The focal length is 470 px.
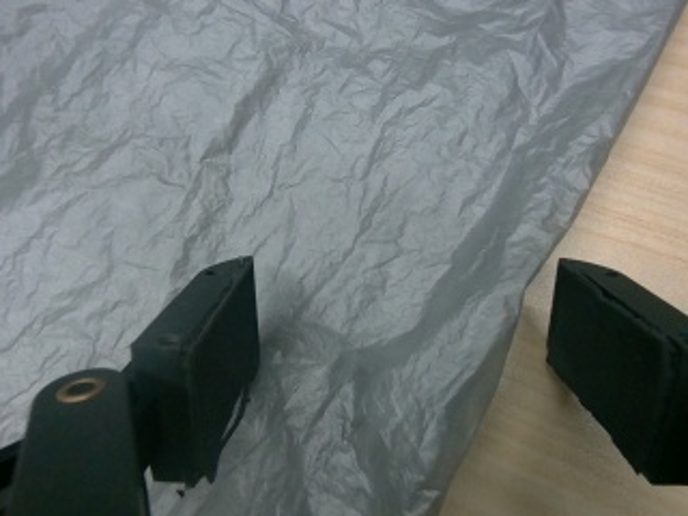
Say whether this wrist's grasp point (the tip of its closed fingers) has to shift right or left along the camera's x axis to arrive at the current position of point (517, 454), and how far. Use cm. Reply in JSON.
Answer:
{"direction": "right", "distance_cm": 2.5}

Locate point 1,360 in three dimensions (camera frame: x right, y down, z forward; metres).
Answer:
(-0.082, 0.024, 0.114)

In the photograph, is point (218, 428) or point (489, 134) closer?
point (218, 428)

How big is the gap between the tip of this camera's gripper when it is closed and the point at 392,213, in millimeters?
23

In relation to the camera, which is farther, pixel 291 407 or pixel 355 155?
pixel 355 155

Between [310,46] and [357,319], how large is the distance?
0.292 ft

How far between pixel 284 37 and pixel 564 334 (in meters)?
0.120

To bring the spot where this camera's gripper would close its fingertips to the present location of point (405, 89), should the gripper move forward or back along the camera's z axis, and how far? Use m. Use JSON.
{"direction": "forward", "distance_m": 0.027}

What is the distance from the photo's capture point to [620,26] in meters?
0.143

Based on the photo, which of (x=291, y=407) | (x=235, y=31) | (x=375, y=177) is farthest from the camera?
(x=235, y=31)

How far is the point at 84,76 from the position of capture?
0.481ft

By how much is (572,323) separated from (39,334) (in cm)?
12.0

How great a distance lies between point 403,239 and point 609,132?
0.221 feet

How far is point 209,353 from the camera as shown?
7.1cm

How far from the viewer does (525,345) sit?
11.1 centimetres

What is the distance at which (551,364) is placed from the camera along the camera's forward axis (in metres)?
0.108

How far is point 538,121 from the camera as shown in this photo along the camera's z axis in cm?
13.1

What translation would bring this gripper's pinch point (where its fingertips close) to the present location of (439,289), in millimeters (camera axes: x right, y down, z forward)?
(10, -1, 3)

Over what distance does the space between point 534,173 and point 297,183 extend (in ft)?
0.212

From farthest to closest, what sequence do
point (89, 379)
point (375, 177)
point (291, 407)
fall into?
point (375, 177) → point (291, 407) → point (89, 379)

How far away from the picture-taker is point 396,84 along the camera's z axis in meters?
0.140

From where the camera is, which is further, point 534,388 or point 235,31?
point 235,31

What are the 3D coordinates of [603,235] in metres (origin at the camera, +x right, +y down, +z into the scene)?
(0.066, -0.006, 0.117)

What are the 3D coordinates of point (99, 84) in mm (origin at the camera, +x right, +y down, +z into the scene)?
(-75, -53, 145)

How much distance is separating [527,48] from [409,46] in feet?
0.119

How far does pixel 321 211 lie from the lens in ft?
0.410

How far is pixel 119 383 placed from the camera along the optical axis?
0.063 meters
